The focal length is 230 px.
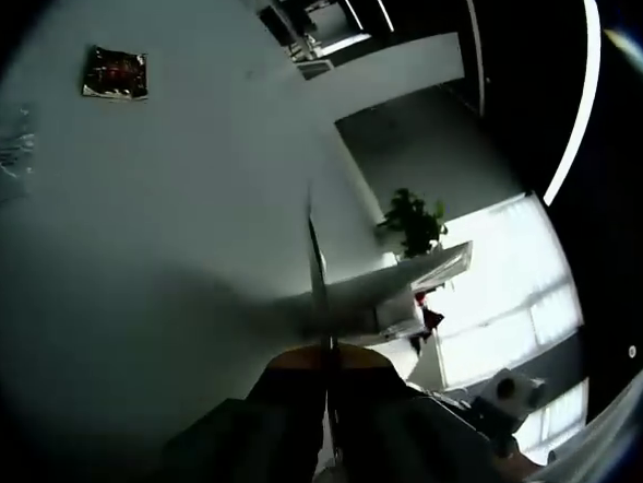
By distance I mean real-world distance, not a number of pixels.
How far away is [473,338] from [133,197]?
259.1 cm

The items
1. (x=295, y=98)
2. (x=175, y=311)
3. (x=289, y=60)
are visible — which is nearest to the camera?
(x=175, y=311)

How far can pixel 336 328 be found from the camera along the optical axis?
21.5 centimetres

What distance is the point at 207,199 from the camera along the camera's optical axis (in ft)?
0.572

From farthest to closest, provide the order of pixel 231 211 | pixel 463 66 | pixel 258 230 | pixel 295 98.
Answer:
pixel 463 66 → pixel 295 98 → pixel 258 230 → pixel 231 211

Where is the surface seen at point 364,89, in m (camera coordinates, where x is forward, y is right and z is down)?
(2.389, 0.527, -1.897)

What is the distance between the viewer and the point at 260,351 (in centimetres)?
16.9

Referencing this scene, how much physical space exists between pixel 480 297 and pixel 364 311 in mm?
2418

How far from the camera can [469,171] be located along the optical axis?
7.871 feet

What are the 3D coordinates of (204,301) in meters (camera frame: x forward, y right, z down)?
(0.140, -0.080, 0.041)

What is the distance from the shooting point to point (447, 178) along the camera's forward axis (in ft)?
8.240

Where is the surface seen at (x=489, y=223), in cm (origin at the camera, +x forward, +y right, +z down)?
(212.3, 192.2, -19.9)

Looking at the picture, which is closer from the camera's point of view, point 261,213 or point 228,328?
point 228,328

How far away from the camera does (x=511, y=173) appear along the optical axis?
6.936 ft

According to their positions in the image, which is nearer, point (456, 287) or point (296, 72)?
point (296, 72)

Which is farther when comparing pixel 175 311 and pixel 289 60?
pixel 289 60

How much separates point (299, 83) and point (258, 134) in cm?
59.8

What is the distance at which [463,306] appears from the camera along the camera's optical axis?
6.548ft

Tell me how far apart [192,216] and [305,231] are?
7.58 inches

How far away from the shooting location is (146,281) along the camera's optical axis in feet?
0.343

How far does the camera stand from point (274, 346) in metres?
0.186

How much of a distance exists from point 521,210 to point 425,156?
1470 millimetres

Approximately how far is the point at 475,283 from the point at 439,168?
4.940 ft
